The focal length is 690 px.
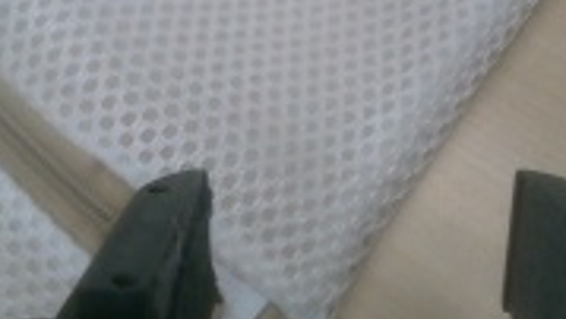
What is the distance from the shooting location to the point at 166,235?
8.3cm

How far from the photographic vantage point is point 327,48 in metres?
0.16

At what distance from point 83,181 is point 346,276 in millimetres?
64

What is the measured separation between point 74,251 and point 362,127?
0.07 meters

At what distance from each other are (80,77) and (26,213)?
0.113 feet

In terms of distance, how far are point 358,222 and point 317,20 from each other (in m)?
0.05

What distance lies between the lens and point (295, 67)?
0.16 m

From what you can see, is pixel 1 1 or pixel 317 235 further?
pixel 1 1

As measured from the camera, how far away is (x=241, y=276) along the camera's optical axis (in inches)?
5.92

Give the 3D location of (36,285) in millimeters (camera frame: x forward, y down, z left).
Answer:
(152, 28, 54)

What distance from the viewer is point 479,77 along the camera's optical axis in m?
0.16

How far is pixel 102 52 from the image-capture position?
167 mm

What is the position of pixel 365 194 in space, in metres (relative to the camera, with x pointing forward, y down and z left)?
(0.152, 0.008, -0.018)

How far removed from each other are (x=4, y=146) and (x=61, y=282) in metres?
0.04

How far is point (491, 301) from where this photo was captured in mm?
145

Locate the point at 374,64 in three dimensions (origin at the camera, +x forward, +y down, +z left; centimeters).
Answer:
(16.0, -2.2, -2.1)

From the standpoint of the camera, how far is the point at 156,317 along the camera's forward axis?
72 mm

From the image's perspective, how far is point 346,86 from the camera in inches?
6.28

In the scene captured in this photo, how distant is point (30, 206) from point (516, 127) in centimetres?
11.2
